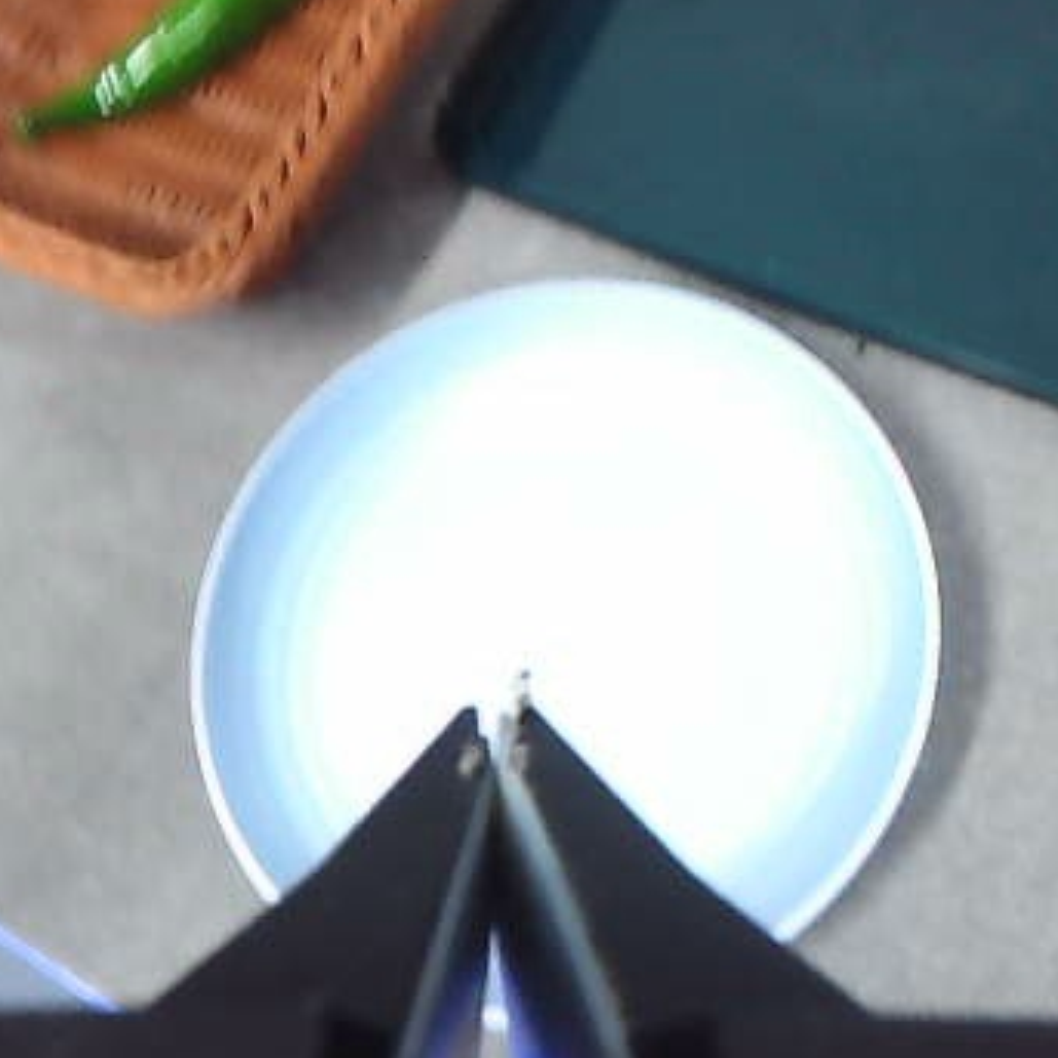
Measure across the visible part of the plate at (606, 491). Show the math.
Physical size: about 20.4 cm
Opposite edges: (208, 570), (940, 627)
Size in pixels = sqrt((940 - 208)^2 + (627 - 570)^2) = 734 px
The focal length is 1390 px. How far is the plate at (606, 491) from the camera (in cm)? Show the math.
Distance from the camera = focal length * physical size / size in pixels = 1390 * 20.4 / 734 = 38.6 cm
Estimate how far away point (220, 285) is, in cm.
38.7
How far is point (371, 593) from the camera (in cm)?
40.3
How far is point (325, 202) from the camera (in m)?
0.45
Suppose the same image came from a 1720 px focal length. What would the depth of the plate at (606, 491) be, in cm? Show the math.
Distance from the camera = focal length * physical size / size in pixels = 1720 * 20.4 / 734 = 47.8 cm
